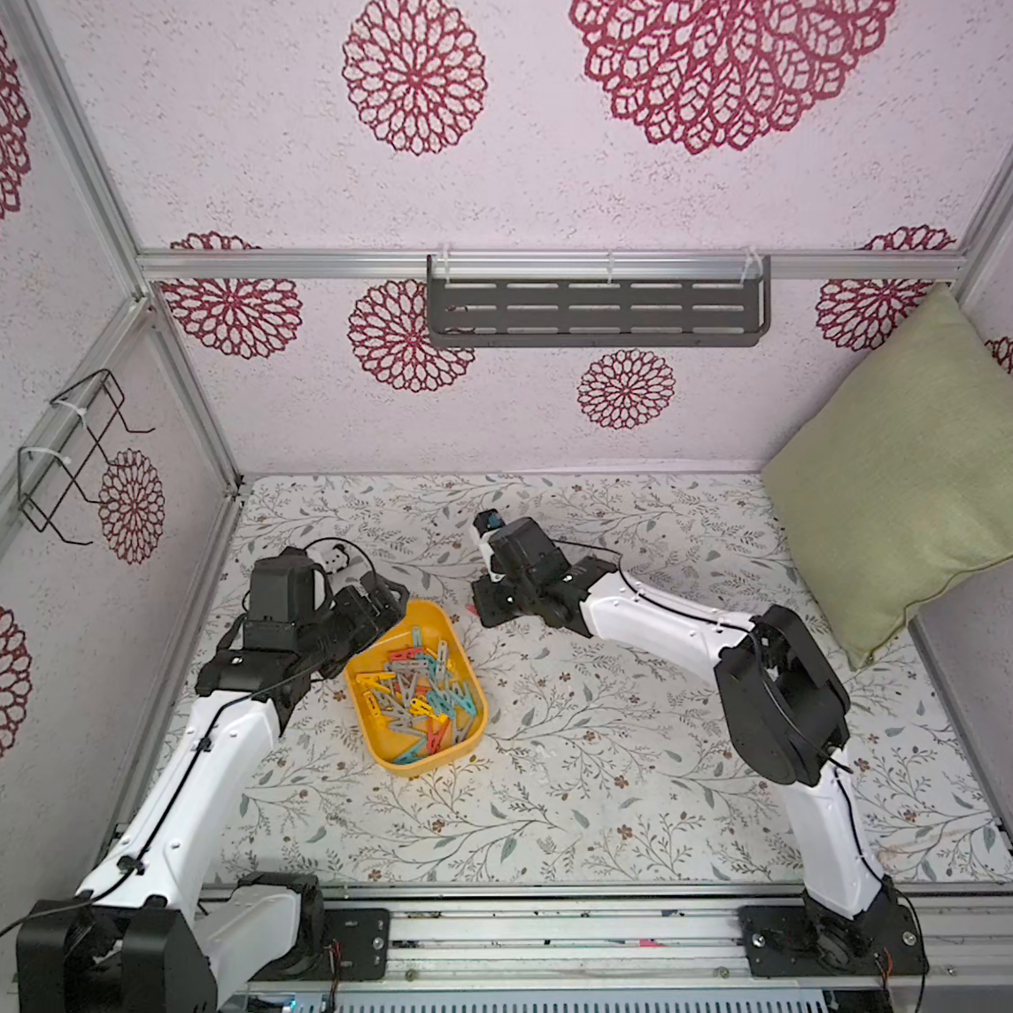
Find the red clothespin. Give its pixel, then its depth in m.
(437, 732), 0.913 m
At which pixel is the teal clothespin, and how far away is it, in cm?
(442, 694), 94.0 cm
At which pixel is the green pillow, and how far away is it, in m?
(927, 465), 0.875 m
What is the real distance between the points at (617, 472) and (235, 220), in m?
0.748
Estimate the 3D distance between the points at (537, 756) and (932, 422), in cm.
69.7
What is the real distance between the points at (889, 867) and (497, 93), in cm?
106.0
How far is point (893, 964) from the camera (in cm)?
73.8
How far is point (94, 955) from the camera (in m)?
0.441
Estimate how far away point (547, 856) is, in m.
0.821
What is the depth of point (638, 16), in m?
0.743
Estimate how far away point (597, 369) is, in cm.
112.4
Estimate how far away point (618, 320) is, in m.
0.954
